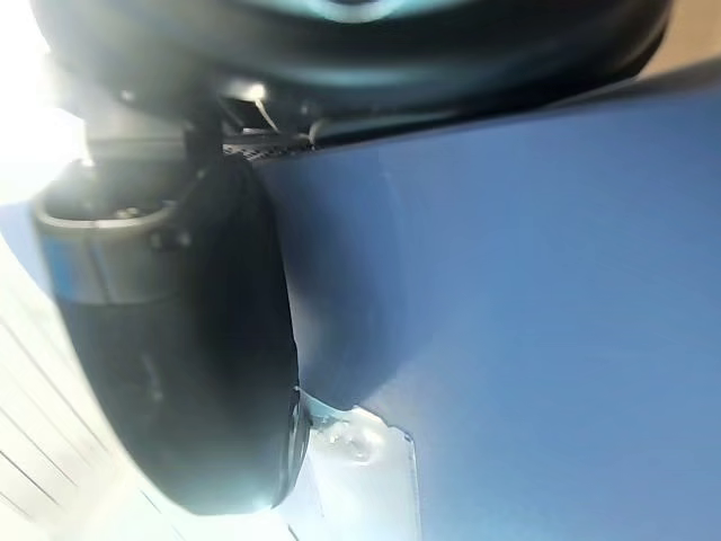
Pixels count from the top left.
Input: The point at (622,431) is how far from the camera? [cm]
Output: 6.1 cm
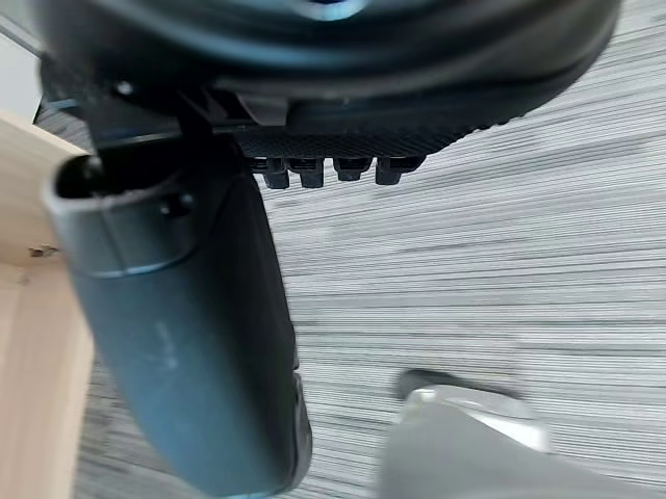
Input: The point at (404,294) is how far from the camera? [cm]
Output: 58.4 cm
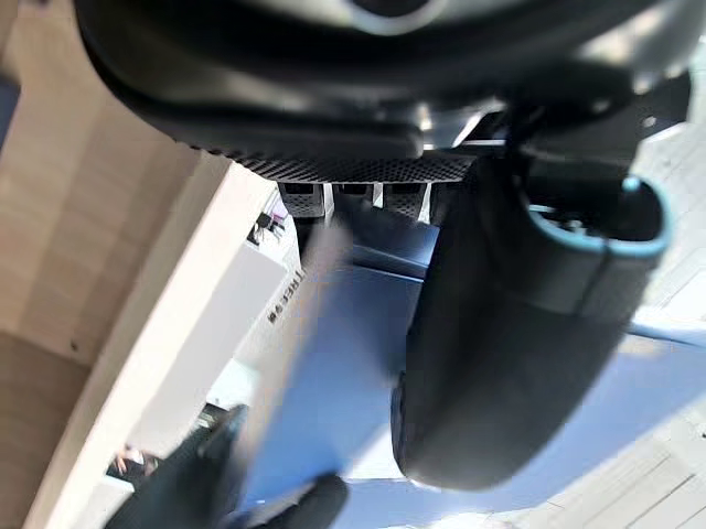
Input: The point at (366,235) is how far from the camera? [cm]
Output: 8.7 cm
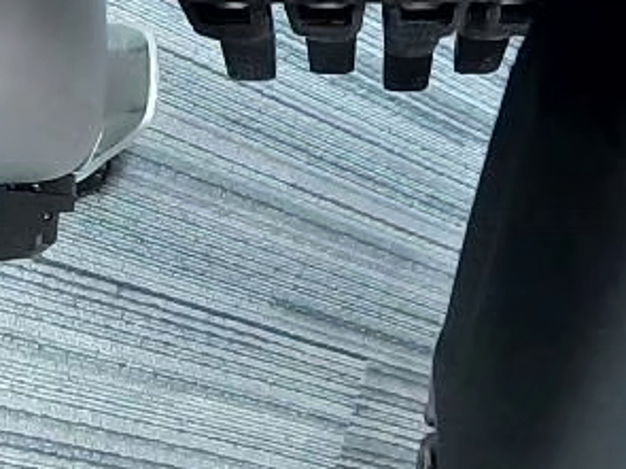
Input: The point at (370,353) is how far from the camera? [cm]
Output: 57.3 cm
